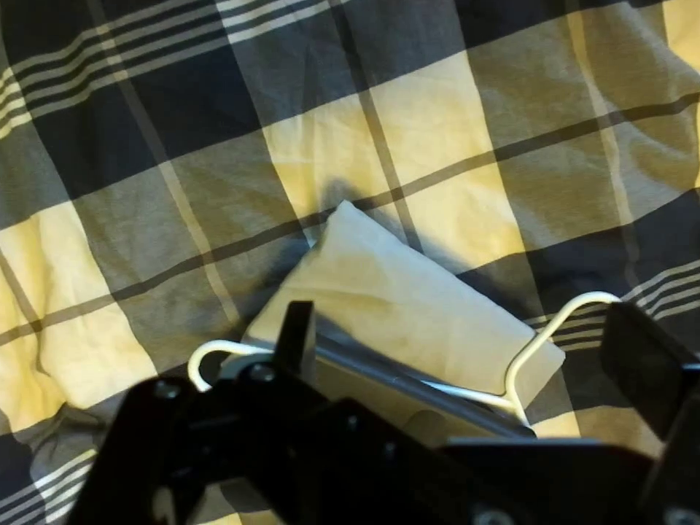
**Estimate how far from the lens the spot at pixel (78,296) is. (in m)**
0.417 m

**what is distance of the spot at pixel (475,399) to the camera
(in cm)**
39.2 cm

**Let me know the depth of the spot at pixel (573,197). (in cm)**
39.7 cm

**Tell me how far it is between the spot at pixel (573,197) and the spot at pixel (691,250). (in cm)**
11.2 cm

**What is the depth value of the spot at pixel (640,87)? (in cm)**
37.3 cm

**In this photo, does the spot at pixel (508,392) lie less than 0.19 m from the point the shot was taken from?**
no

